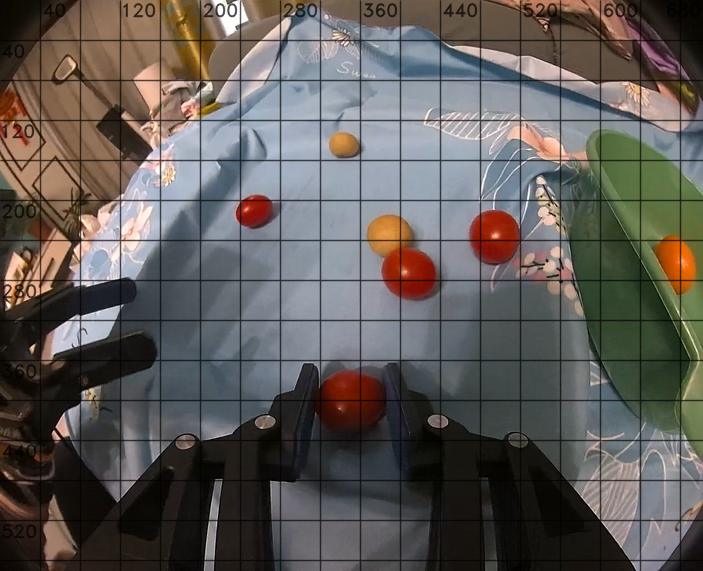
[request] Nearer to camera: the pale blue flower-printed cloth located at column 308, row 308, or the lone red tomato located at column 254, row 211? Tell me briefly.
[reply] That would be the pale blue flower-printed cloth.
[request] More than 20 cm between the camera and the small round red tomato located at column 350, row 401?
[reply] No
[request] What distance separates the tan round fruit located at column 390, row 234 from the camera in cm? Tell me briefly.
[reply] 14.6 cm from the camera.
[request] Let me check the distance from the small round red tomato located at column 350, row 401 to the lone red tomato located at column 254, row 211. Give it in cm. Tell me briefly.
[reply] About 15.7 cm.
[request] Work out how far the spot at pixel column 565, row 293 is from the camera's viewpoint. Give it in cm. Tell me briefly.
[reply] I'd say 9.2 cm.
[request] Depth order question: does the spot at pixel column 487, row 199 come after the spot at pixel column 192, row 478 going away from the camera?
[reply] Yes
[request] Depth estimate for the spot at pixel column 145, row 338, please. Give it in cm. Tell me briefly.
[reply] I'd estimate 8.9 cm.
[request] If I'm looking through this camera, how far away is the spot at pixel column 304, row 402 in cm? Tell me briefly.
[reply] The depth is 9.0 cm.
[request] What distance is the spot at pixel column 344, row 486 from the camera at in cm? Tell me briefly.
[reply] Around 9.7 cm.
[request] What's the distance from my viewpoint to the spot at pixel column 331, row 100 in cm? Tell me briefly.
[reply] 25.1 cm or so.
